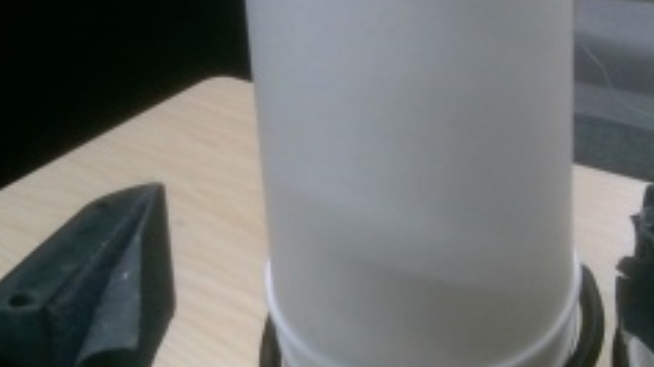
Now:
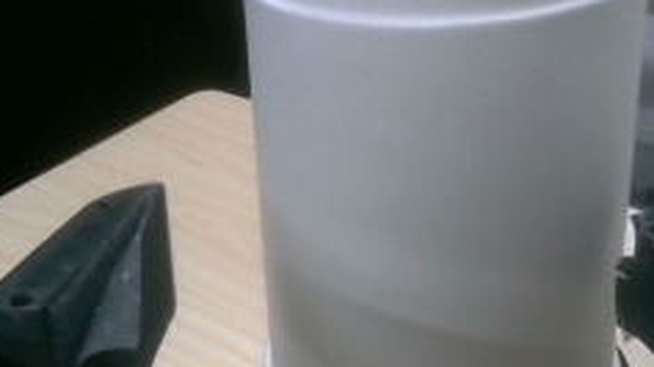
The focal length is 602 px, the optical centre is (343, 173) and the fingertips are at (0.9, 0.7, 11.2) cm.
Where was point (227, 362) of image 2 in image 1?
[238, 321]
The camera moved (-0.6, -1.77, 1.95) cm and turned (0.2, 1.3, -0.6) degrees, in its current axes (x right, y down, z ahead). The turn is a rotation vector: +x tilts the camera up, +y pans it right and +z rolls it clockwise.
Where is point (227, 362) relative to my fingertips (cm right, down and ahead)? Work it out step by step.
In image 1: (238, 321)
Lens distortion: small
With the camera's turn undone = (238, 321) rotated by (-0.2, -1.3, 0.6) degrees = (222, 323)
Shift in y = 323 − 362 = -39 px
Pixels from centre = 323 − 173 = 150 px
Depth = (focal length × move down − pixels from centre × move ahead) / shift = (602 × (-1.77) − 150 × 1.95) / (-39) = (-1065.54 − 292.5) / (-39) = -1358.04 / (-39) = 34.8 cm
Right of the camera = (x − centre x) × depth / focal length = (227 − 343) × 34.8 / 602 = -6.7 cm
Down from the camera = (y − centre y) × depth / focal length = (362 − 173) × 34.8 / 602 = 10.9 cm
From the fingertips = (right, down, depth) − fingertips = (-6.7, 10.9, 34.8) − (0.9, 0.7, 11.2) = (-7.6, 10.2, 23.6) cm
Between the fingers? no
